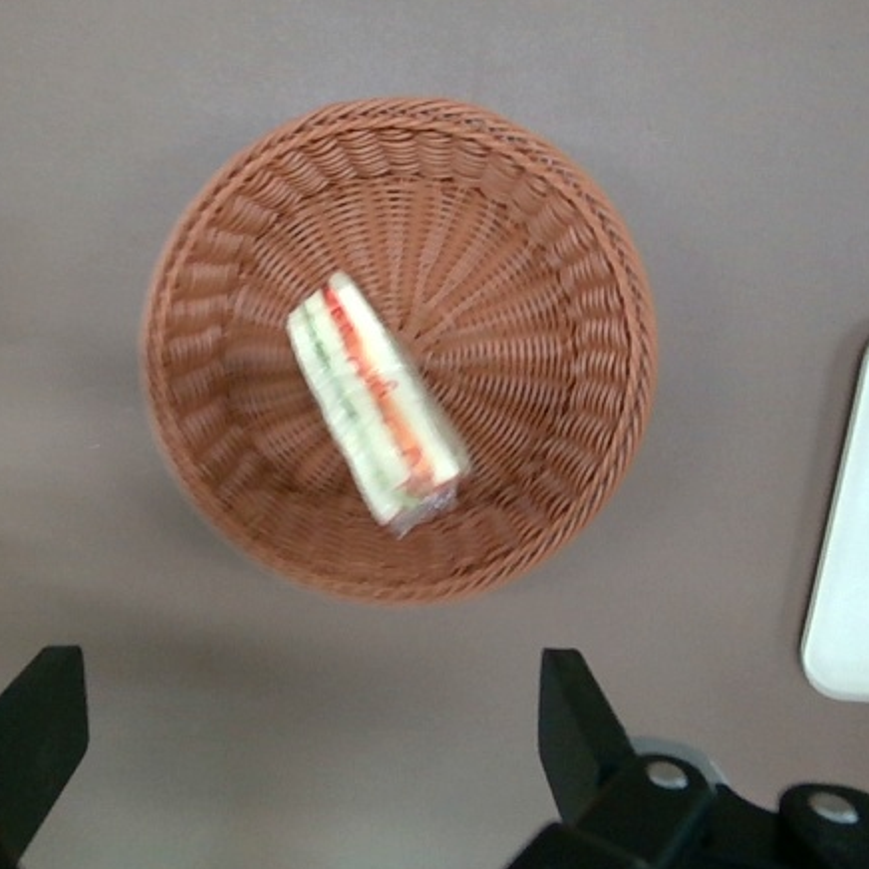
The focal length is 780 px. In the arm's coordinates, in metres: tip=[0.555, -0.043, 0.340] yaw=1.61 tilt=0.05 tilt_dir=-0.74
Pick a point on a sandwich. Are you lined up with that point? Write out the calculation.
Sandwich: pixel (375, 403)
Going straight down, the gripper lands at: (366, 418)
Offset right in the picture ~ 0.005 m
Offset up in the picture ~ 0.007 m
Picture right, in the arm's axes = (cos(yaw), sin(yaw)) = (cos(1.61), sin(1.61)) = (-0.039, 0.999)
Picture up, in the arm's axes = (-sin(yaw), cos(yaw)) = (-0.999, -0.039)
Move = offset right * picture right + offset up * picture up = 0.005 * (-0.039, 0.999) + 0.007 * (-0.999, -0.039) = (-0.007, 0.005) m
Goal = tip + move = (0.555, -0.043) + (-0.007, 0.005) = (0.548, -0.038) m
Distance to move = sqrt((-0.007)**2 + 0.005**2) = 0.009 m
Lined up (within 0.02 m)? 0.009 < 0.02, so yes
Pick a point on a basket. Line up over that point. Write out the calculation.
Basket: pixel (551, 321)
Going straight down, the gripper lands at: (366, 418)
Offset right in the picture ~ 0.111 m
Offset up in the picture ~ 0.041 m
Picture right, in the arm's axes = (cos(yaw), sin(yaw)) = (cos(1.61), sin(1.61)) = (-0.039, 0.999)
Picture up, in the arm's axes = (-sin(yaw), cos(yaw)) = (-0.999, -0.039)
Move = offset right * picture right + offset up * picture up = 0.111 * (-0.039, 0.999) + 0.041 * (-0.999, -0.039) = (-0.045, 0.109) m
Goal = tip + move = (0.555, -0.043) + (-0.045, 0.109) = (0.510, 0.066) m
Distance to move = sqrt((-0.045)**2 + 0.109**2) = 0.118 m
Lined up before moving (within 0.02 m)? 0.118 >= 0.02, so no
